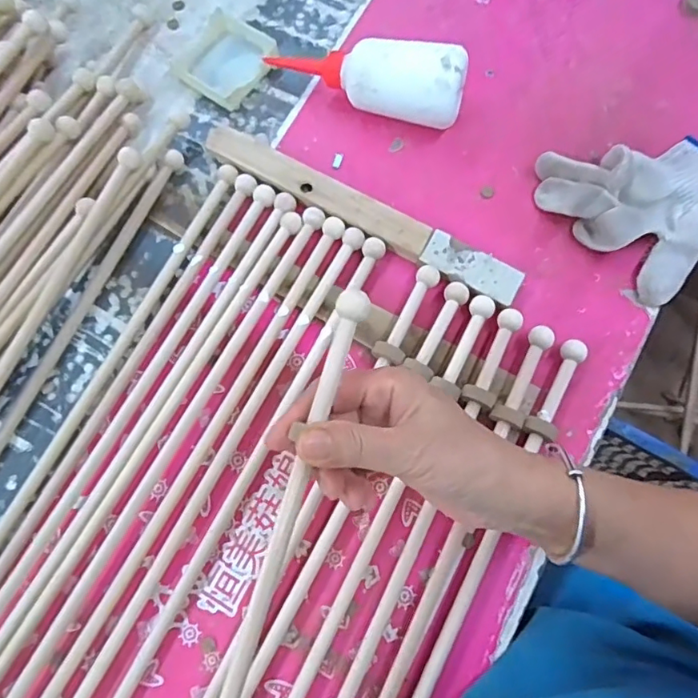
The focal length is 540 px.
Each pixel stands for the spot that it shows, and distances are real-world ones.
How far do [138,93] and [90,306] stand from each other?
197mm

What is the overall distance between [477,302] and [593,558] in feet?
0.660

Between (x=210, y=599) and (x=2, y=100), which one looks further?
(x=2, y=100)

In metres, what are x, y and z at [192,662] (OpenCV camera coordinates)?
(-0.112, 0.224, 0.385)

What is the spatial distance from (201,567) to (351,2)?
1.703ft

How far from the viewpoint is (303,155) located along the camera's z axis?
480mm

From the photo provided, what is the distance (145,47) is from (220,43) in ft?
0.233

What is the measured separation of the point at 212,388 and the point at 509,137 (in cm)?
33.4

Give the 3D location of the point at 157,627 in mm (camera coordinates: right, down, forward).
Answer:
(-139, 202, 390)

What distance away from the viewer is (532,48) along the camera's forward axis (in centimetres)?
49.4

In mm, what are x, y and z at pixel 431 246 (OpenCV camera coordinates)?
(67, -83, 438)

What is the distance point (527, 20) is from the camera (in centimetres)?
50.1

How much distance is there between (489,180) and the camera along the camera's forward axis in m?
0.466

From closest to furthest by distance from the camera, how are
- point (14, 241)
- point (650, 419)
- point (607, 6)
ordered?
point (14, 241) < point (607, 6) < point (650, 419)

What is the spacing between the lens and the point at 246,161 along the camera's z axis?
459 millimetres

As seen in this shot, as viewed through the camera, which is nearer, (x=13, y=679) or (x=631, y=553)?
(x=631, y=553)

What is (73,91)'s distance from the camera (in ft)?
1.525

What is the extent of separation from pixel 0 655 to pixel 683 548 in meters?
0.453

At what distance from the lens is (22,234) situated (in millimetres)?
439

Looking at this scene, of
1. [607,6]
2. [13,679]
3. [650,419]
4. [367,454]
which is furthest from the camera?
[650,419]

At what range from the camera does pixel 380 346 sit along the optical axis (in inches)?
16.24

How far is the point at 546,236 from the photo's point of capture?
1.483 feet

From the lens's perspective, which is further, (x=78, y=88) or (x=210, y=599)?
(x=78, y=88)
